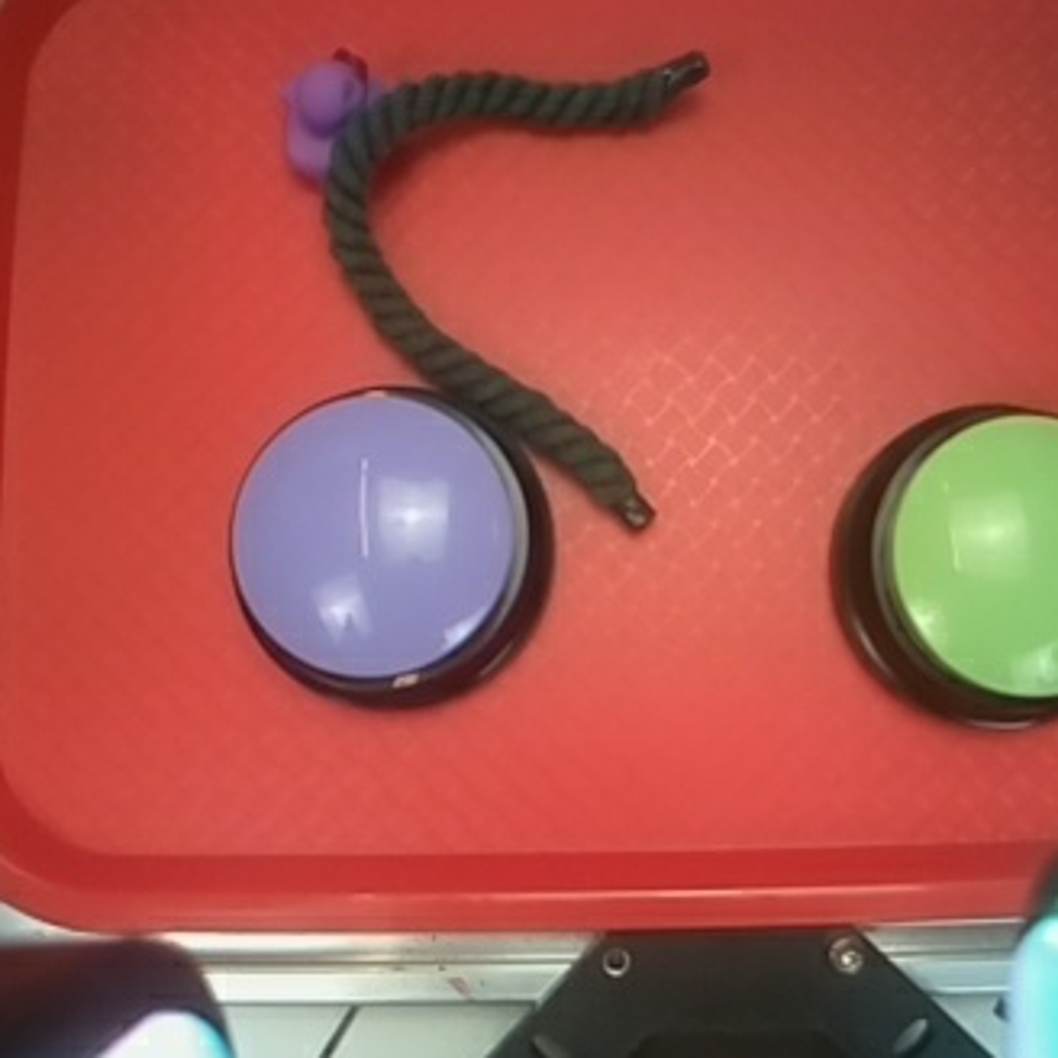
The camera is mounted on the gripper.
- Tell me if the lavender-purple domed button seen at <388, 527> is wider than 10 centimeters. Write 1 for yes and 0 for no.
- 0
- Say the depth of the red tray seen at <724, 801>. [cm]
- About 29 centimeters.
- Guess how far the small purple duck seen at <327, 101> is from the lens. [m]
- About 0.29 meters.
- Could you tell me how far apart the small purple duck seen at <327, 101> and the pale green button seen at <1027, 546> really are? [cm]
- About 22 centimeters.
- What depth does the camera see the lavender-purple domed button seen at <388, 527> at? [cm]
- About 26 centimeters.
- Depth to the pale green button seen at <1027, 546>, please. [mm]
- About 255 millimeters.
